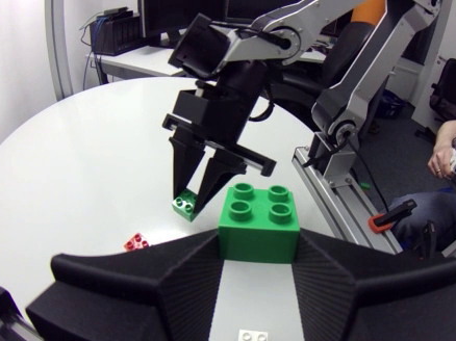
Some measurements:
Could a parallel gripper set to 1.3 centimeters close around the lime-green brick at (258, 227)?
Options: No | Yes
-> No
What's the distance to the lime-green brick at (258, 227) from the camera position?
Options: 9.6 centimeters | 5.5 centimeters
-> 9.6 centimeters
